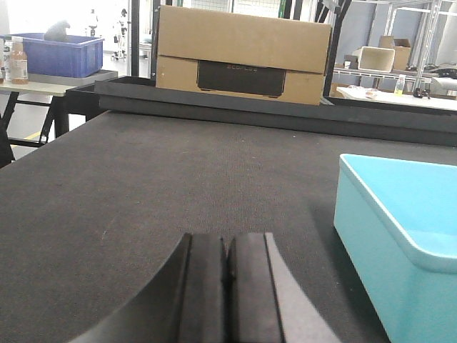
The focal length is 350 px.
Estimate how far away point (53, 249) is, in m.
0.38
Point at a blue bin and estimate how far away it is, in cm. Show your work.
Pixel: (78, 57)
Edges: (54, 75), (57, 41)
Span in pixels = √((57 - 54)² + (75 - 41)²) = 34 px
Actual span ≈ 13.6 cm
Depth = focal length · actual span / span in pixels = 350 · 13.6 / 34 = 140.0 cm
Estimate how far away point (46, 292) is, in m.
0.32
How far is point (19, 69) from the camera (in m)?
1.37
